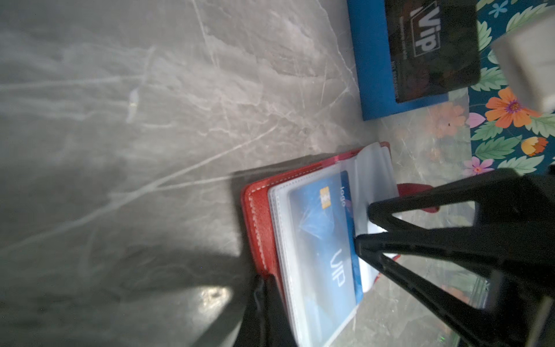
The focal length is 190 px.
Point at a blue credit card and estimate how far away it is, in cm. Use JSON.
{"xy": [321, 203], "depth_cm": 10.9}
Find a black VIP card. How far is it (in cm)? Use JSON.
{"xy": [432, 31], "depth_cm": 13.4}
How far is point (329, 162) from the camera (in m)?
0.120
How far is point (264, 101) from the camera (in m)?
0.097
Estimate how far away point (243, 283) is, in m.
0.089
